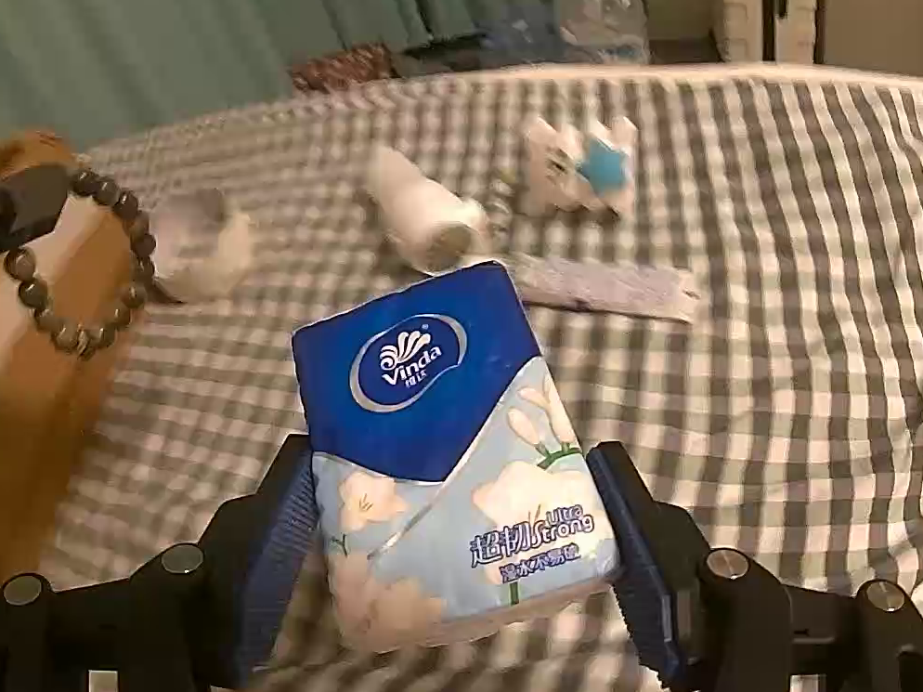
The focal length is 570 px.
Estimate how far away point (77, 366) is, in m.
0.289
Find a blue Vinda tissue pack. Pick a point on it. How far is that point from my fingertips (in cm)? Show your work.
Where the fingertips would meet: at (459, 459), depth ≈ 12.9 cm
Blue Vinda tissue pack: at (463, 518), depth ≈ 8.7 cm
Forward = object depth - fingertip depth = 8.7 - 12.9 = -4.2 cm
Right of the fingertips ≈ 0.0 cm
Down from the fingertips ≈ -0.2 cm
Straight-line distance = √(forward² + right² + down²) = √((-4.2)² + 0.0² + (-0.2)²) = 4.2 cm
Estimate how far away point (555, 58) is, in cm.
137.3
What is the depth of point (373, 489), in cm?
9.3
